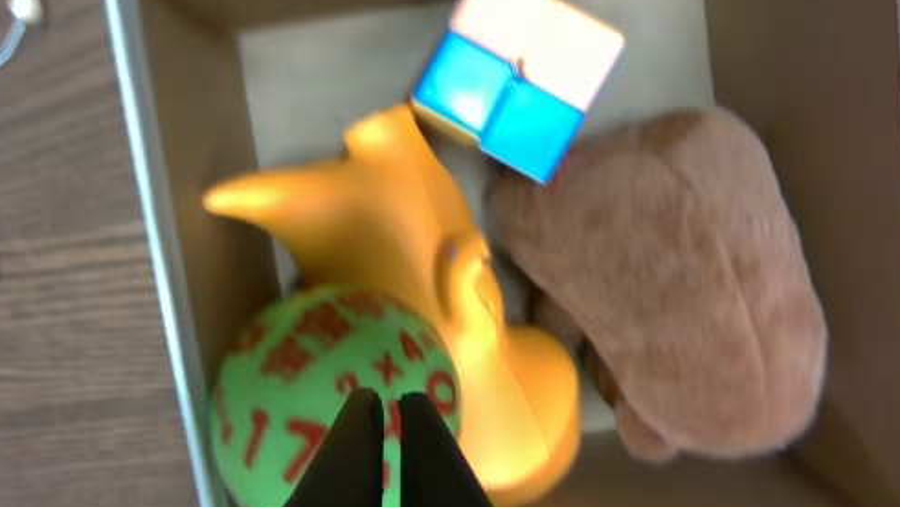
(1) Tell me the distance from the camera to the brown plush near (656, 245). (in inches) Return JSON.
Solution: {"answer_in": 6.2}
(2) Tell me the distance from the camera to the block near (529, 135). (in inches) Return JSON.
Solution: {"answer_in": 7.3}
(3) Tell me the distance from the camera to the green numbered ball near (338, 340). (in inches) Return JSON.
Solution: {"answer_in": 5.2}
(4) Tell me the distance from the camera to the puzzle cube near (529, 52). (in inches) Return JSON.
Solution: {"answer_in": 7.2}
(5) Judging by the image, how wide do you think the block near (529, 135) is? (in inches) Return JSON.
Solution: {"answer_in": 1.0}
